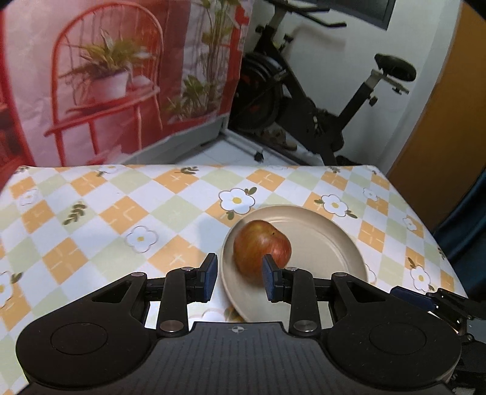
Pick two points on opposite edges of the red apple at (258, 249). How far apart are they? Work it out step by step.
Real size ≈ 6.5 cm
Edges: (236, 268), (281, 232)
Size in the image = sqrt((281 - 236)^2 + (268 - 232)^2) = 58 px
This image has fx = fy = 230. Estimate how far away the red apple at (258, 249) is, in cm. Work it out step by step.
Depth = focal length * real size / size in the image = 230 * 6.5 / 58 = 25.8 cm
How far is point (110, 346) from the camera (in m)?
0.045
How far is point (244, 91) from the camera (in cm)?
118.1
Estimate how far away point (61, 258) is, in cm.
22.3
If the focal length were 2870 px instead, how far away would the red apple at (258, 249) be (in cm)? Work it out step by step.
Depth = focal length * real size / size in the image = 2870 * 6.5 / 58 = 321.6 cm
